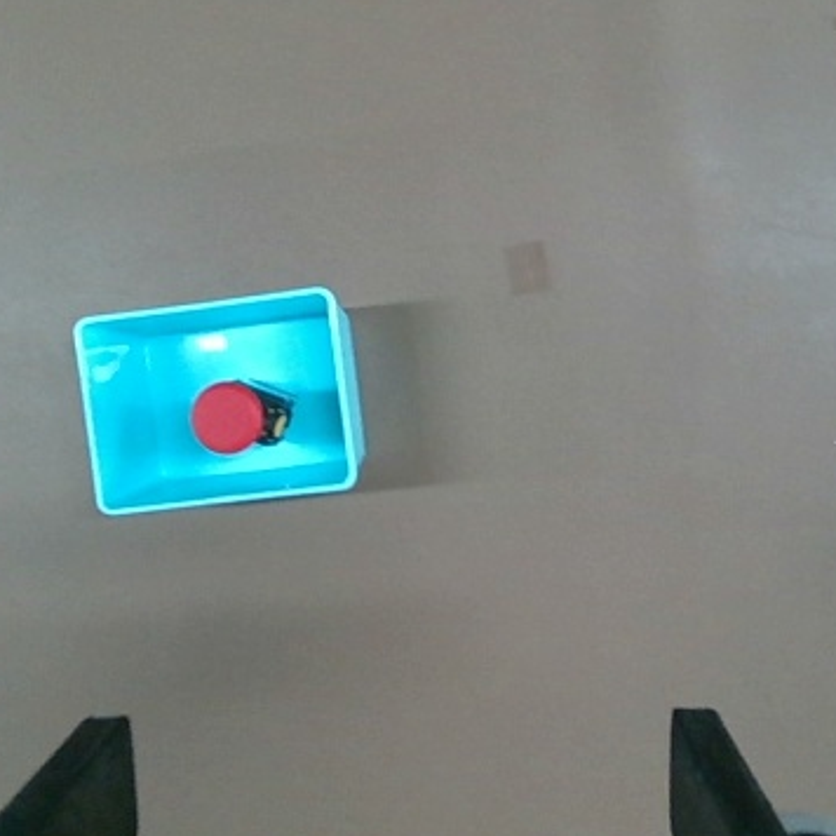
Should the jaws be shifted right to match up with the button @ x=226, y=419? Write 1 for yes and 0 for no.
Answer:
0
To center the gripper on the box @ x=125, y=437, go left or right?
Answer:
left
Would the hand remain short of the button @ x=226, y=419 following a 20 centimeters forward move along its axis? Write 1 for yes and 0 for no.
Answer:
1
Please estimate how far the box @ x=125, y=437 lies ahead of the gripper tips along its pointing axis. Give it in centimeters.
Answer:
36.7
